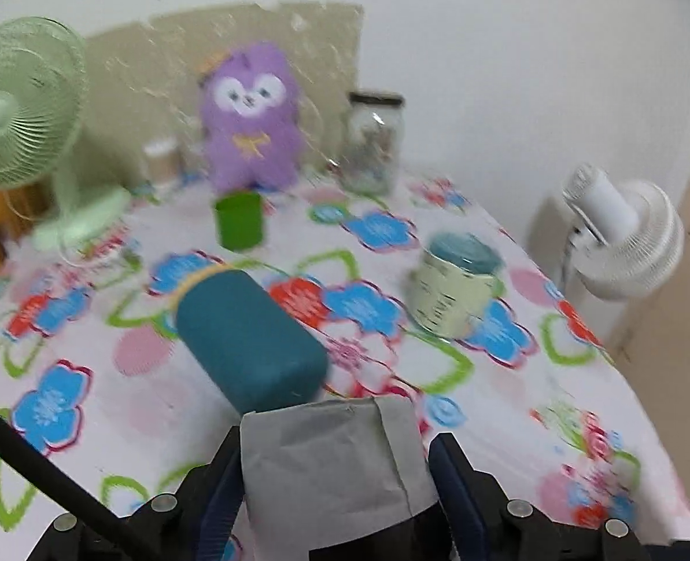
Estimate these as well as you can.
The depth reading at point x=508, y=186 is 69.2 cm.
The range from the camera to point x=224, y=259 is 34.6 cm.
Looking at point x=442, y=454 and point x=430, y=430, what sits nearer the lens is point x=442, y=454.
